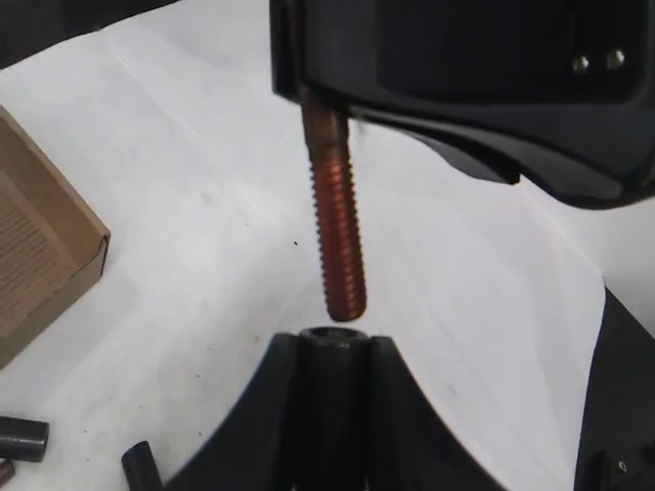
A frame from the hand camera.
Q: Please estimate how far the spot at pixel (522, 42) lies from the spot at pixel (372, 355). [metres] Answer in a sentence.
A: A straight line from the spot at pixel (522, 42) to the spot at pixel (372, 355) would be 0.068m long.
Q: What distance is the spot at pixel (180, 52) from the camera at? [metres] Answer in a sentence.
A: The distance from the camera to the spot at pixel (180, 52) comes out to 0.486m.
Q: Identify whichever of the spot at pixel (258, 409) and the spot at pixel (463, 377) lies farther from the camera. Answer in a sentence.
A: As for the spot at pixel (258, 409) and the spot at pixel (463, 377), the farther away is the spot at pixel (463, 377).
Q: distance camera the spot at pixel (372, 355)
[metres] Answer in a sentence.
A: The spot at pixel (372, 355) appears at a camera distance of 0.107m.
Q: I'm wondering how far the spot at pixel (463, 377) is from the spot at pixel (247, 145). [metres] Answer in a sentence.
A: The distance separating the spot at pixel (247, 145) and the spot at pixel (463, 377) is roughly 0.271m.
